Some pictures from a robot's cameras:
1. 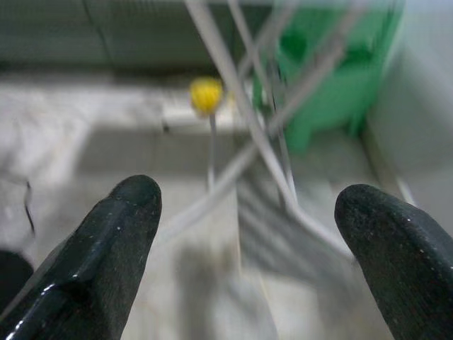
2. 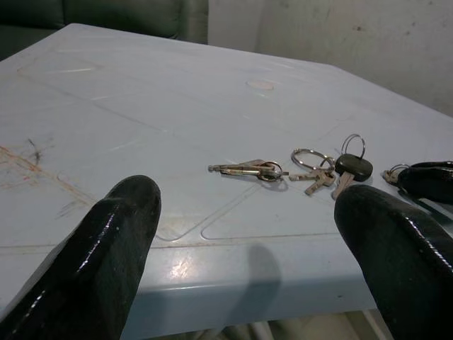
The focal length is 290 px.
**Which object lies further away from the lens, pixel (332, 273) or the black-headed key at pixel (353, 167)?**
The black-headed key at pixel (353, 167)

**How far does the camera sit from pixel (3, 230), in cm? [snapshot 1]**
Roughly 82.8 cm

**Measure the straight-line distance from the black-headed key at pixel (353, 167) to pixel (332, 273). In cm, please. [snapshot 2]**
Roughly 13.4 cm

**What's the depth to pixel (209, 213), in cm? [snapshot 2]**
Roughly 20.4 cm

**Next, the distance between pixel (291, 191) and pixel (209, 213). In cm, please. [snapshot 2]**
Roughly 8.1 cm

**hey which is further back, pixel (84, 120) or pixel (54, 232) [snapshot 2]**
Pixel (84, 120)

